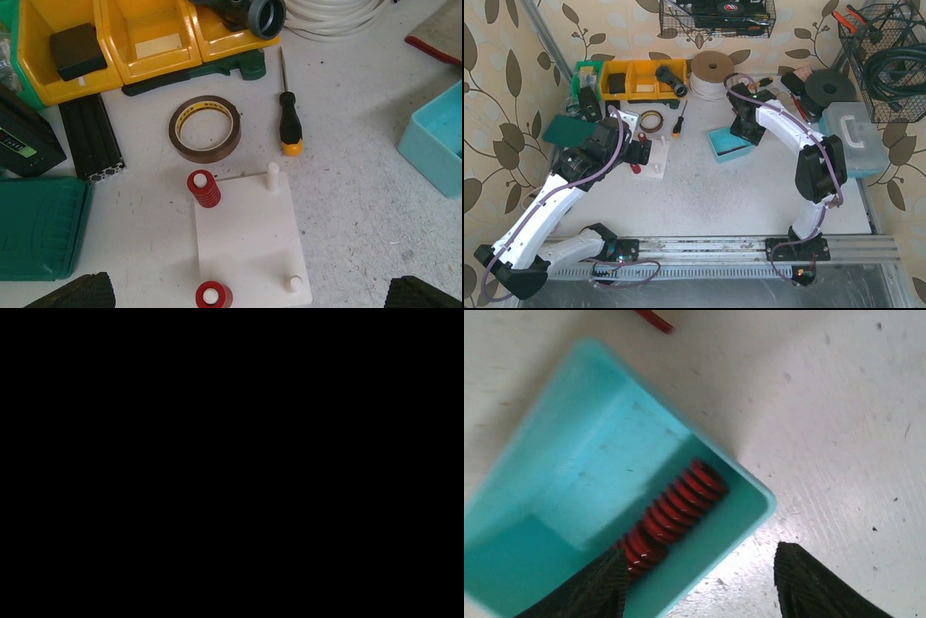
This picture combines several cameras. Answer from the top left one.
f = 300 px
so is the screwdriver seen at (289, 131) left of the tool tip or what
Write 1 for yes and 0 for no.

0

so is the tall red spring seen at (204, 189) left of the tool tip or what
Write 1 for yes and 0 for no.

1

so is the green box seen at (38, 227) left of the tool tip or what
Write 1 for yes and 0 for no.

1

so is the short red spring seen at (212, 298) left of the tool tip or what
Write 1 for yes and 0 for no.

1

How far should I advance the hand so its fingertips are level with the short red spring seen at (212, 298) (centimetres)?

approx. 13.5 centimetres

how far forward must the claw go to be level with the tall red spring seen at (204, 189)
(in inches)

approx. 8.7 inches

